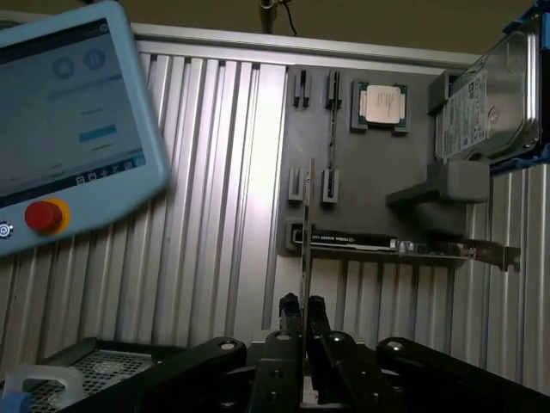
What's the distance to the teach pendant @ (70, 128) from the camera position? Approx. 34.5 cm.
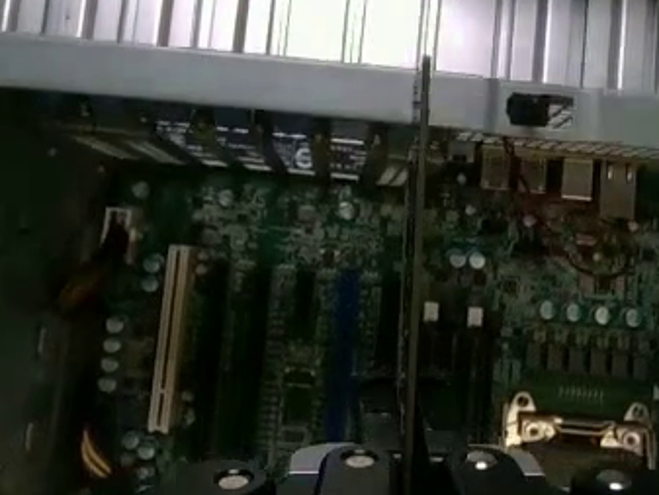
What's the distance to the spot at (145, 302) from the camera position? Approx. 37.3 cm.
